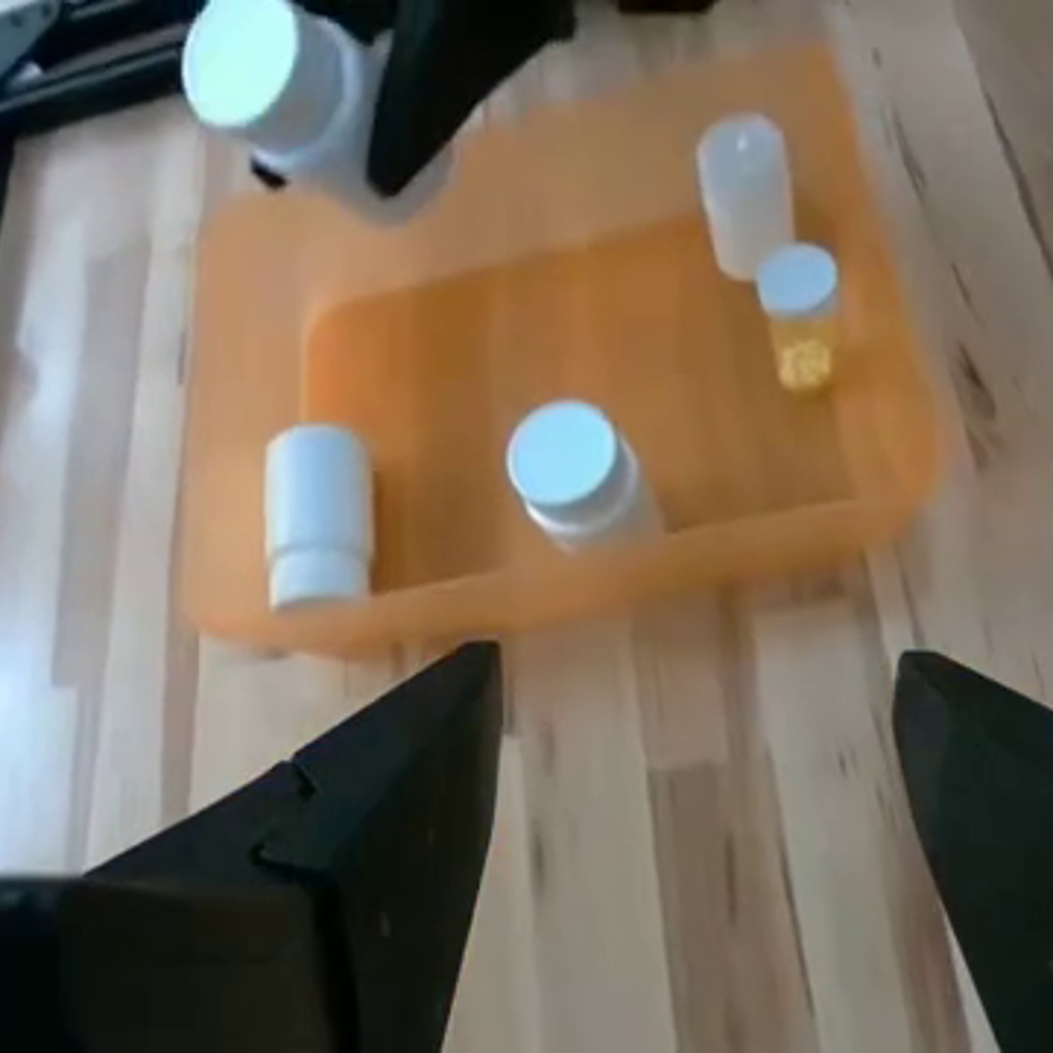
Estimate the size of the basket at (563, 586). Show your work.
Real size ≈ 25.6 cm
Edge pixels: (188, 449), (900, 282)
Size in the image = √((900 - 188)² + (449 - 282)²) = 731 px
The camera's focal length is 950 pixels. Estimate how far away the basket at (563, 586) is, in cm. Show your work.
Distance from the camera = focal length × real size / size in the image = 950 × 25.6 / 731 = 33.3 cm
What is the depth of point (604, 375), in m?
0.389
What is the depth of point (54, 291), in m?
0.480
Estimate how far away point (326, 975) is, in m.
0.060
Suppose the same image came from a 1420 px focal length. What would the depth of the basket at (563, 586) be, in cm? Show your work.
Distance from the camera = focal length × real size / size in the image = 1420 × 25.6 / 731 = 49.7 cm
